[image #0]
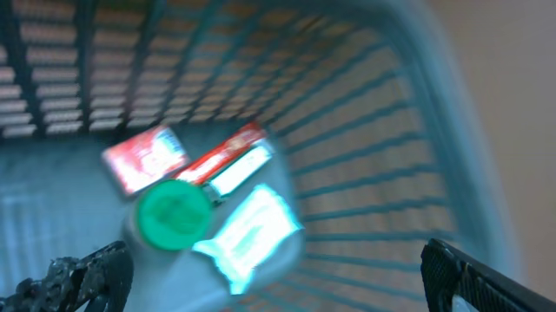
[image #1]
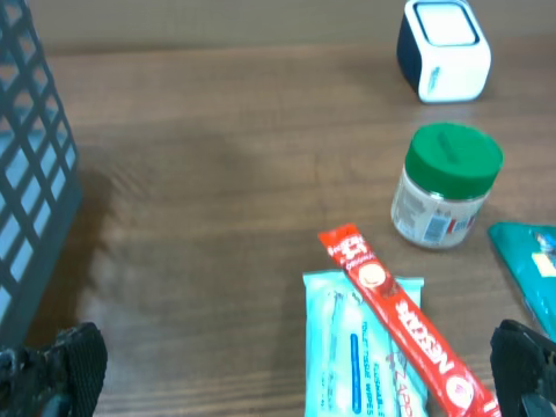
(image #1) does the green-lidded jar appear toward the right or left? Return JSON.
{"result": "right"}

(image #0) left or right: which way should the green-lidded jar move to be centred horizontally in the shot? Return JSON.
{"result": "right"}

